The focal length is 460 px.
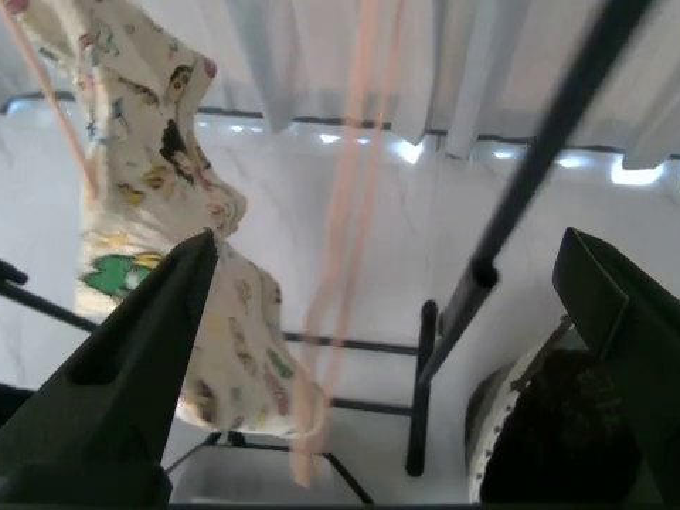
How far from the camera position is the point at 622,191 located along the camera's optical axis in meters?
1.245

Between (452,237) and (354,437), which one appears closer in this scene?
(354,437)

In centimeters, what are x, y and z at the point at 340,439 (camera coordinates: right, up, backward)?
(0.3, -43.2, -106.5)

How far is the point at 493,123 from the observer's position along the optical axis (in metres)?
1.276

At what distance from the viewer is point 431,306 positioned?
3.768ft

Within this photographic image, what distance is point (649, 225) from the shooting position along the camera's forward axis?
1203 mm

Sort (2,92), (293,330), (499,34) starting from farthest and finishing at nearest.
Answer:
1. (2,92)
2. (293,330)
3. (499,34)

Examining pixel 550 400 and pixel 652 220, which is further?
pixel 652 220

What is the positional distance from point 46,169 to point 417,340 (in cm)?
122.4

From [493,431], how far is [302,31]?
1023mm

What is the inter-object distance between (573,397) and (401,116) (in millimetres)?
848

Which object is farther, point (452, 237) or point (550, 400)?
point (452, 237)

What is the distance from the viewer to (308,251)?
1.258 m

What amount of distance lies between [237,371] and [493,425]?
394 millimetres

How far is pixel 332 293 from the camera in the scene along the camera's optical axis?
1.207 meters

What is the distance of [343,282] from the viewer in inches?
47.89

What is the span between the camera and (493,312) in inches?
45.77

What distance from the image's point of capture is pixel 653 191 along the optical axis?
1.238 m

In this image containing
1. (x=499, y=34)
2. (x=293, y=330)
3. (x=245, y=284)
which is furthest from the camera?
(x=293, y=330)

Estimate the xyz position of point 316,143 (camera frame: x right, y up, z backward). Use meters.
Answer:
(-0.069, 0.336, -1.385)

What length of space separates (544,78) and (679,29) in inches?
11.03

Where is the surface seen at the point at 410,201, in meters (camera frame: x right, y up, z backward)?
(0.200, 0.150, -1.292)

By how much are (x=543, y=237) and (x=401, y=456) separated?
2.226 feet
